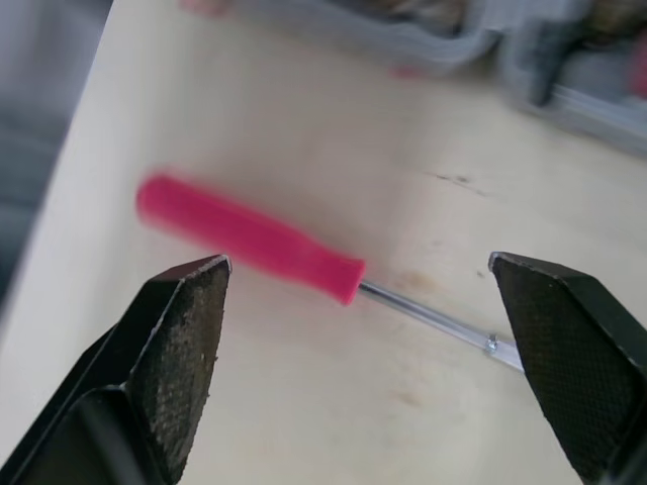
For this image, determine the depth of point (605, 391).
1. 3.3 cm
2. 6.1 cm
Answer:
2
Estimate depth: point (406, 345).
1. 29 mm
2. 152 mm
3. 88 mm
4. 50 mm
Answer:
2
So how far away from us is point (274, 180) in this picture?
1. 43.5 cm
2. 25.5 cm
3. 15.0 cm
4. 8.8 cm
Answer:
3
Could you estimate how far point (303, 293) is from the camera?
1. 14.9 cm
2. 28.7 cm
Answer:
1
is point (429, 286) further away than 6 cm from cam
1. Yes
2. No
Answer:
1
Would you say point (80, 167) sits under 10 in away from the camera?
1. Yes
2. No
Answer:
1
